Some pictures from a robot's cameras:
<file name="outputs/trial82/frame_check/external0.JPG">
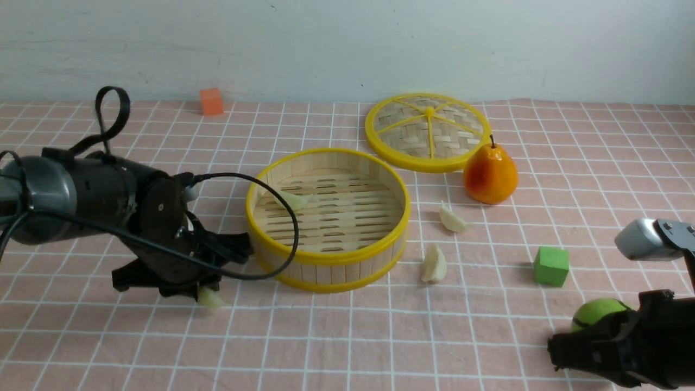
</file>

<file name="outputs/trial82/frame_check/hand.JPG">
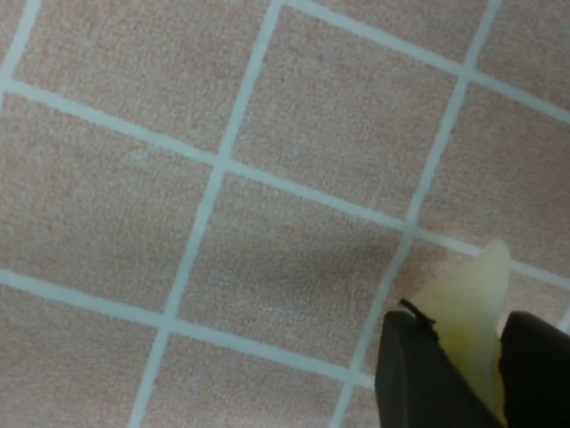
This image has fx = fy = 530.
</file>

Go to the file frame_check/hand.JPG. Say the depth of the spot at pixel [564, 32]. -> 140 mm.
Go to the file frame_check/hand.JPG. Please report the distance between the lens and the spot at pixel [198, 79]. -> 123 mm.
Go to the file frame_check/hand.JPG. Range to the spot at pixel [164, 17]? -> 120 mm.
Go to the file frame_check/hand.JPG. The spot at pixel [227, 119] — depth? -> 125 mm.
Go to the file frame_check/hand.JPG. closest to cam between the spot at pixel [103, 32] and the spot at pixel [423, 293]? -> The spot at pixel [103, 32].
